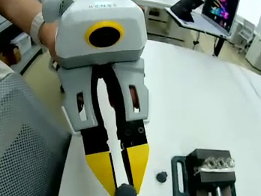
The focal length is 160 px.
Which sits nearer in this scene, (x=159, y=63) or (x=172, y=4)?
(x=159, y=63)

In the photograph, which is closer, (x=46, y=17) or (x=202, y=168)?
(x=46, y=17)

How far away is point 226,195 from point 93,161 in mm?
237

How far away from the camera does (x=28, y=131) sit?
0.669ft

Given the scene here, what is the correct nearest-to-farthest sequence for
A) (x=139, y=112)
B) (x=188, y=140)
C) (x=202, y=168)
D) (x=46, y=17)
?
(x=46, y=17), (x=139, y=112), (x=202, y=168), (x=188, y=140)

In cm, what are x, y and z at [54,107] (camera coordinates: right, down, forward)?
(-65.9, 7.0, 127.3)

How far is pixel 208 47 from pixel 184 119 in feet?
9.71

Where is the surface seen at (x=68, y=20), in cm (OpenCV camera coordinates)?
(-3.9, -5.3, 9.1)

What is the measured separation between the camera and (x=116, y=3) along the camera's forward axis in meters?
0.10

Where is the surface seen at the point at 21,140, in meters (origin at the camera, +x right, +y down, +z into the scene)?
(-0.161, 0.058, 0.191)

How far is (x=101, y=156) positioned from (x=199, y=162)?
0.591 feet

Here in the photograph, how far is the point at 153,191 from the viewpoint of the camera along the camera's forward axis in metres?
0.22

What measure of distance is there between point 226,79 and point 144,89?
1.690 feet

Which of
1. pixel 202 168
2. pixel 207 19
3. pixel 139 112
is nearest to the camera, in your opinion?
pixel 139 112

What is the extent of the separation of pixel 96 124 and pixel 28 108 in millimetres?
140

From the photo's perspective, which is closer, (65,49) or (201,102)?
(65,49)

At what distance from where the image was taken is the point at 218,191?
19.4cm

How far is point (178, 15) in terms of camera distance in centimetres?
67.7

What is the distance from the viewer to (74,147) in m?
0.26

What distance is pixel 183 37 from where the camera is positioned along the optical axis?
2.81 m

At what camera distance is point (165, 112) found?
13.66 inches

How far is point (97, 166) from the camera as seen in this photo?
0.12 m

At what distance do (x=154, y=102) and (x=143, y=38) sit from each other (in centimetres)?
25.1
